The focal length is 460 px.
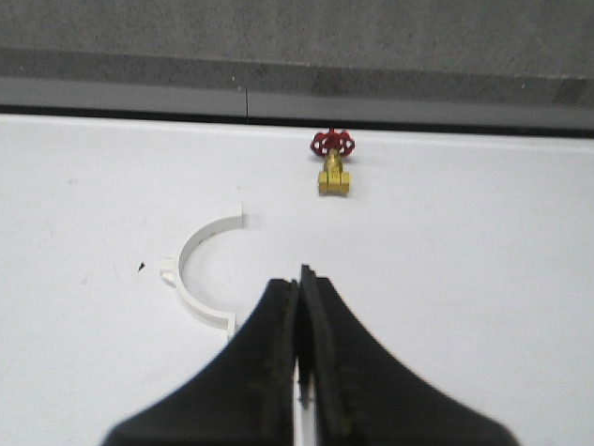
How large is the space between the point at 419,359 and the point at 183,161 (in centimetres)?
33.5

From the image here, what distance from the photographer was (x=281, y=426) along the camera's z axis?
0.208 ft

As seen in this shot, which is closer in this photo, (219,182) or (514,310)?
(514,310)

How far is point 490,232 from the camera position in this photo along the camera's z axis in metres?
0.489

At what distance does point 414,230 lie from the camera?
1.594ft

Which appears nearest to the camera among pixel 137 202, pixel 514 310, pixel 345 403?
pixel 345 403

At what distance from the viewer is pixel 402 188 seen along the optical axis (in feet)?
1.728

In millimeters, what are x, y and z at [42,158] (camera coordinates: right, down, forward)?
(-294, -75, 534)

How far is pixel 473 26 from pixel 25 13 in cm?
53.9

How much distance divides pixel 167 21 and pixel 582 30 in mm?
517

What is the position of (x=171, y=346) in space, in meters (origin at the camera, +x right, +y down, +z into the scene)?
(-0.106, 0.103, 0.394)

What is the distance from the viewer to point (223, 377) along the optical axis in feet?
0.246

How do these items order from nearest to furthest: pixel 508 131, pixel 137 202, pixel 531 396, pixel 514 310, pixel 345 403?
pixel 345 403 → pixel 531 396 → pixel 514 310 → pixel 137 202 → pixel 508 131

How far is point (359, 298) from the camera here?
431 mm

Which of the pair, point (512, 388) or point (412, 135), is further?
point (412, 135)

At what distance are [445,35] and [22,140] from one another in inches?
20.78

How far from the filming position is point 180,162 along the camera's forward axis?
540mm

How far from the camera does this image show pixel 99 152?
544 millimetres

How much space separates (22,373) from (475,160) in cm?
51.4

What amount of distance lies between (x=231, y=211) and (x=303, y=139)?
0.154 meters

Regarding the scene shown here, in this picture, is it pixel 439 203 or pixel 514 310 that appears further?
pixel 439 203

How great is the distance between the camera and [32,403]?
35.9 cm

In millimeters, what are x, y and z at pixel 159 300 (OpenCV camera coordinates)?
(-125, 70, 421)
